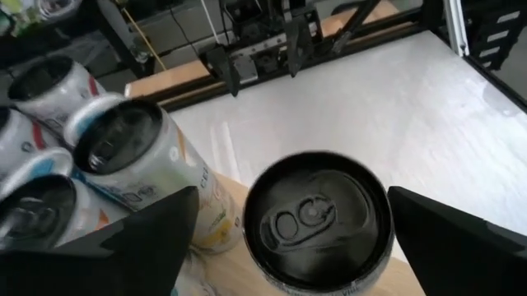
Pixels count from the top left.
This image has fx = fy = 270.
How far is the can at (317, 221) from where the picture was taken? Tell me briefly.
Answer:
10.1 cm from the camera.
Lining up with the can at (317, 221) — what's the left/right and up/down move for the gripper? Tell me briefly.
Answer:
0.9 cm right and 0.4 cm down, then it's aligned.
